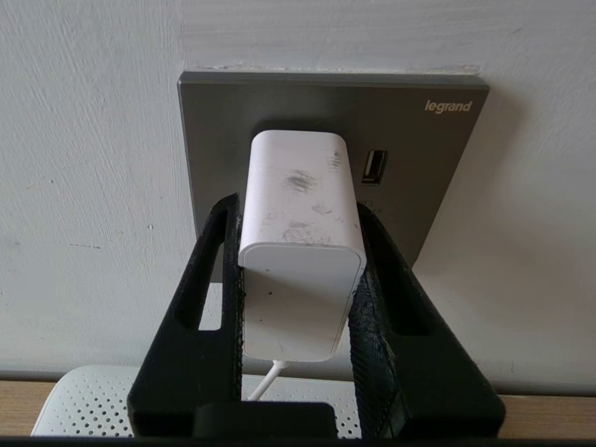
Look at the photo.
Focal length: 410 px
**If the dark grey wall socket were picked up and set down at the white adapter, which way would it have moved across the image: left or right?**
left

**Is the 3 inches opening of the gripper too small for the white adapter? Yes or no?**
No

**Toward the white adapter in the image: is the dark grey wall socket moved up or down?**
down

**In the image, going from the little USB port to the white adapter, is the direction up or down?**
down

